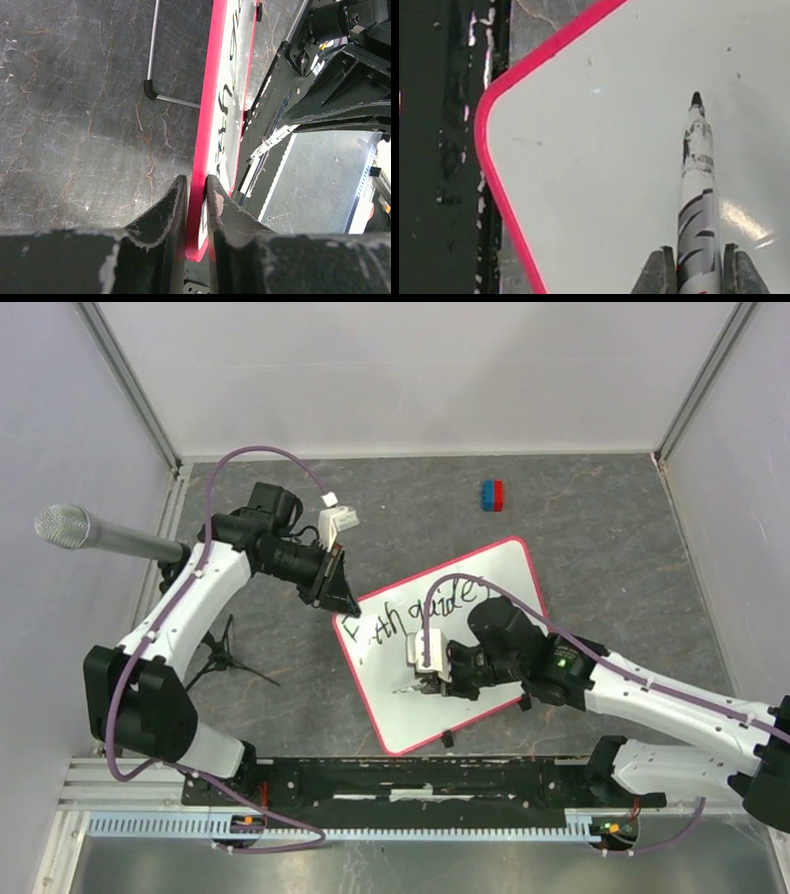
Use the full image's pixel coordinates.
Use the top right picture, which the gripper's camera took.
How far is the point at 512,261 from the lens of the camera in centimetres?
29.1

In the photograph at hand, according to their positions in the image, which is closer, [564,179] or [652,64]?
[652,64]

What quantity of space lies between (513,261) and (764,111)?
0.148m

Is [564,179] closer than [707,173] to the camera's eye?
No

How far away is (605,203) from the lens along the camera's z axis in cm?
23.6

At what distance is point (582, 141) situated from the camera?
0.784ft

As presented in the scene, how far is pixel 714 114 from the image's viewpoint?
0.200m

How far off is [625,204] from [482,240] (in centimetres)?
9.0

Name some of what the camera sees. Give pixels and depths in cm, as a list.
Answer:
- white marker (698, 206): 14.9 cm

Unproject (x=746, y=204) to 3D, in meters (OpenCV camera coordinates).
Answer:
(0.048, 0.018, 0.196)

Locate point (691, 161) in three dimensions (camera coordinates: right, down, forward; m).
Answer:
(0.025, 0.004, 0.161)

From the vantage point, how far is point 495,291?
0.290m

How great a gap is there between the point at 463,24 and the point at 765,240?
0.594 ft

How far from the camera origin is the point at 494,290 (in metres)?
0.290

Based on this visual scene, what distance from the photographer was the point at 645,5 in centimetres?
21.1

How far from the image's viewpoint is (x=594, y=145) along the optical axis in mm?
236

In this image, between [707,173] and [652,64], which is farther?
[652,64]

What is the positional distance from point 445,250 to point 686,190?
16.7cm
